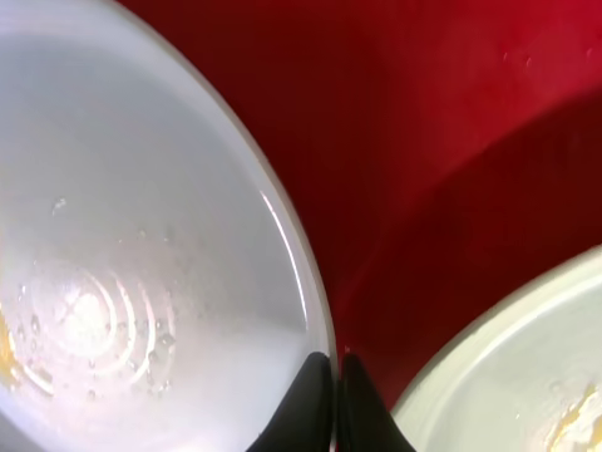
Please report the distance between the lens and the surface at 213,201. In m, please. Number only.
0.112
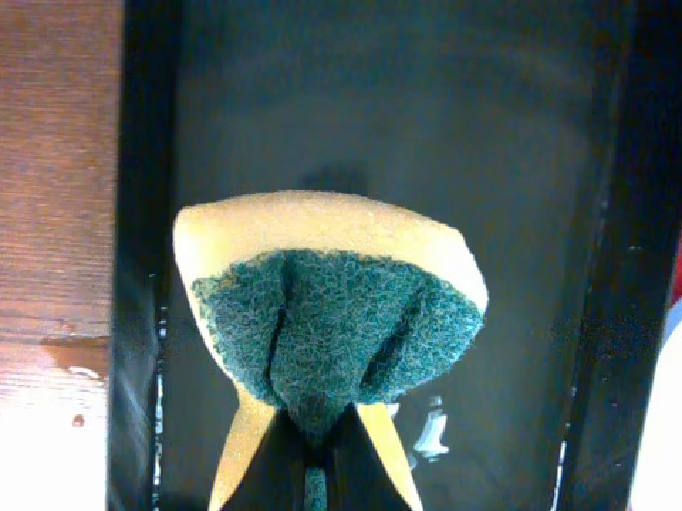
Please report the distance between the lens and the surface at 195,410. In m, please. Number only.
0.203
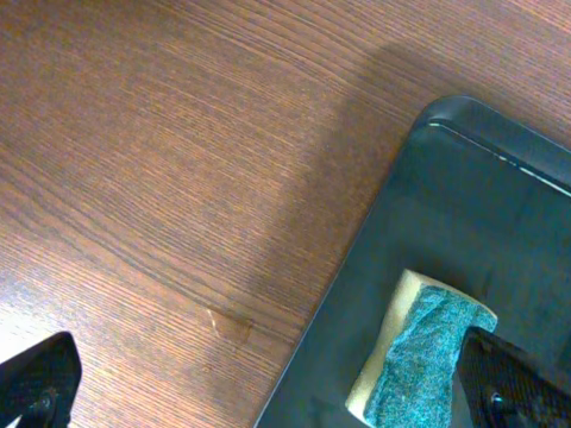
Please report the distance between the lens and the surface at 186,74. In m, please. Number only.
0.252
